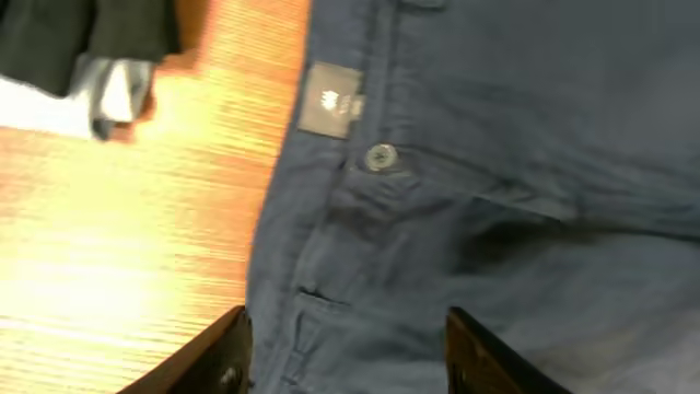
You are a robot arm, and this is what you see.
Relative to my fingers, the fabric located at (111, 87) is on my left.
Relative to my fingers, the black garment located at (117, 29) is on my left.
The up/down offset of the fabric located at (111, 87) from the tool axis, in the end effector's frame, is 4.3 cm up.
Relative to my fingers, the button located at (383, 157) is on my right.
